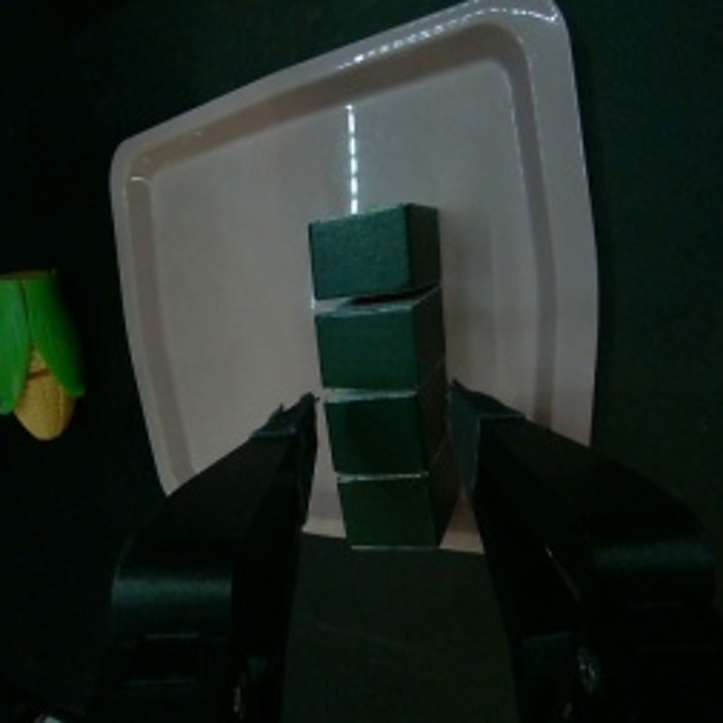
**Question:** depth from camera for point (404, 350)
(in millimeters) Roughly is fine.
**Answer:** 146 millimetres

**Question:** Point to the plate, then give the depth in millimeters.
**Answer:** (207, 252), 225 millimetres

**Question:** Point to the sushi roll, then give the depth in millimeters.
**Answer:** I can't tell, because I don't see any sushi roll.

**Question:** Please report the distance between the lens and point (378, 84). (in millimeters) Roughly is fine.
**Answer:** 174 millimetres

